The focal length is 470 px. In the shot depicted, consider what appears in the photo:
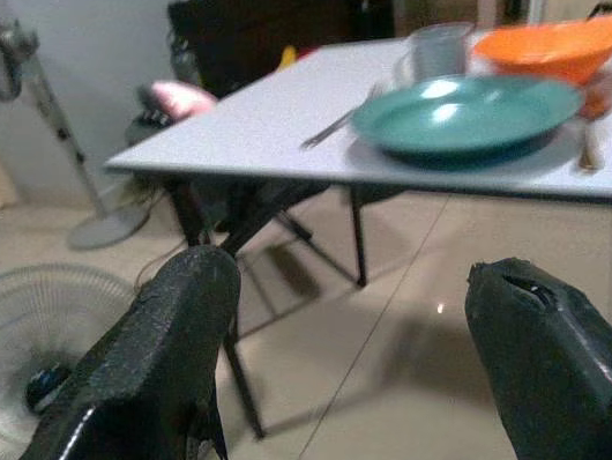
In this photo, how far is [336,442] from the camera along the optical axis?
939 millimetres

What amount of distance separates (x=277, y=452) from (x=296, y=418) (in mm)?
79

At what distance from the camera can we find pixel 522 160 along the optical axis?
0.425m

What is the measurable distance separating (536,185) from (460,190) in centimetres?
6.1

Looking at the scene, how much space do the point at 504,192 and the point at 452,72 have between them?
0.241 metres

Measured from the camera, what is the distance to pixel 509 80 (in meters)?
0.515

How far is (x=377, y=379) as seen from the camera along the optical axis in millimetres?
1031

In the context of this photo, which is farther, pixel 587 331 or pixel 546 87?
pixel 546 87

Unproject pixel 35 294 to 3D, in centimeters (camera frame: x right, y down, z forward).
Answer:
(-46.9, 11.2, 81.2)

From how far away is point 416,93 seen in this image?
1.806 ft

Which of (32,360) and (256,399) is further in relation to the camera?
(256,399)

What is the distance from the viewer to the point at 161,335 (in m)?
0.066

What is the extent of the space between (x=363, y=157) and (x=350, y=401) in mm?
678

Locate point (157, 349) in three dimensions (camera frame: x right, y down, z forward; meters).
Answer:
(-0.020, 0.016, 0.064)

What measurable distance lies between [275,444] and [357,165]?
2.338 feet

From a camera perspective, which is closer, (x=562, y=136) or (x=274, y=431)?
(x=562, y=136)

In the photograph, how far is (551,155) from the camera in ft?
1.393

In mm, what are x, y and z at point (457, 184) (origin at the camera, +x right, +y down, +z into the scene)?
(134, -40, 413)

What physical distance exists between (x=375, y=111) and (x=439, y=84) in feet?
0.273

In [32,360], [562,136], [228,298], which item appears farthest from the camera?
[32,360]

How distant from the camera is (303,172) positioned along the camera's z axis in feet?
1.664

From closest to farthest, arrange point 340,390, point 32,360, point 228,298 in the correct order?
point 228,298, point 32,360, point 340,390

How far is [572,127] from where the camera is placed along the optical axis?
18.24 inches
